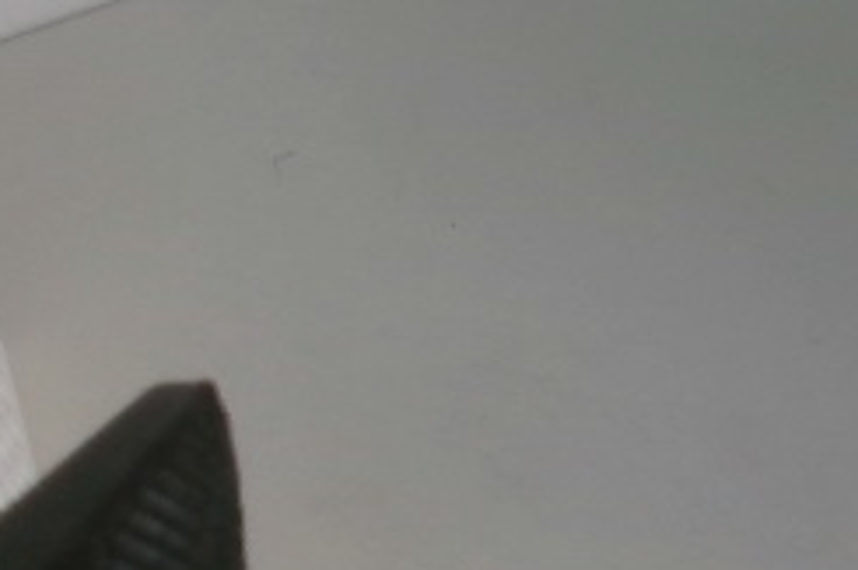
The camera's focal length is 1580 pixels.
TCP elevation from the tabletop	31.8 centimeters
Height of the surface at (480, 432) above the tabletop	0.0 centimeters
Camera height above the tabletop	42.4 centimeters
